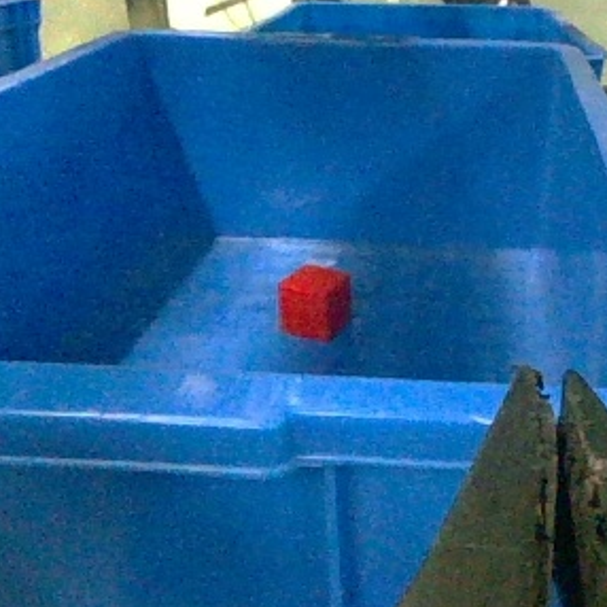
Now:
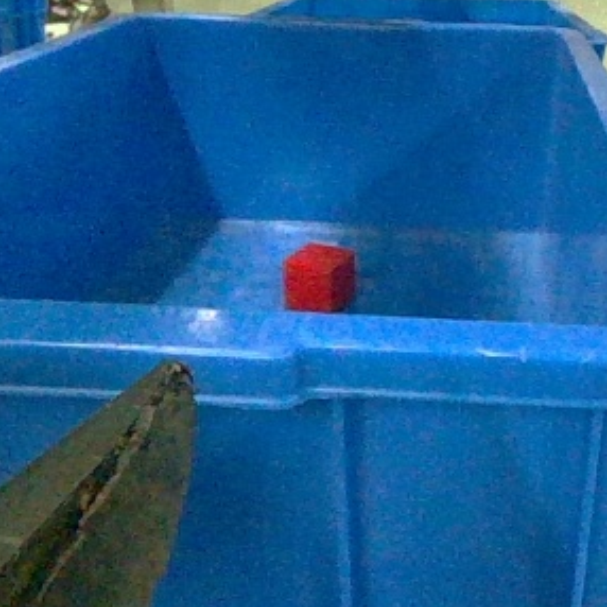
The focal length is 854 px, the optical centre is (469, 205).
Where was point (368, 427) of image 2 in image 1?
[361, 495]
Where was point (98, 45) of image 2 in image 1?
[90, 66]
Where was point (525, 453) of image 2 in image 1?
hidden
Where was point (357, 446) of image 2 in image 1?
[349, 509]
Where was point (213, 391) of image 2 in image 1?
[200, 461]
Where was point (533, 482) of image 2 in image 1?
hidden
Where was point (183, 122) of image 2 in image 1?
[178, 139]
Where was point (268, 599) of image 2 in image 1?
out of view
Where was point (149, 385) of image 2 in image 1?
on the gripper
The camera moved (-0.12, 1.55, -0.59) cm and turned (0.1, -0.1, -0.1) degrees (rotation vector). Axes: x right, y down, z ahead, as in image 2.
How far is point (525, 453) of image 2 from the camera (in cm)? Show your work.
In image 1: hidden, so can't triangulate
Depth by eye ≈ 23.1 cm
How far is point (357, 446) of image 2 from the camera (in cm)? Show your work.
In image 1: (349, 509)
Lens distortion: small
With the camera's turn undone = (349, 509) rotated by (-0.1, 0.1, 0.1) degrees = (350, 510)
Parallax in y = 510 - 446 = 64 px
Pixels from centre = 510 - 205 = 305 px
Depth = (focal length × move down - pixels from centre × move ahead) / parallax = (854 × 1.55 - 305 × (-0.59)) / 64 = (1323.7 - (-179.95)) / 64 = 1503.65 / 64 = 23.5 cm
